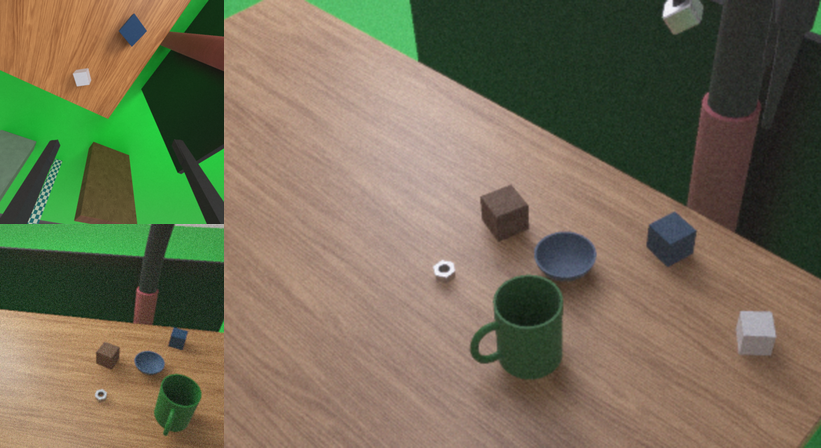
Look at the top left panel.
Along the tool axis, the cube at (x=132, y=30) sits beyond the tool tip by 26 centimeters.
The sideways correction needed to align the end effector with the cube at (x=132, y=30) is 4 centimeters to the right.
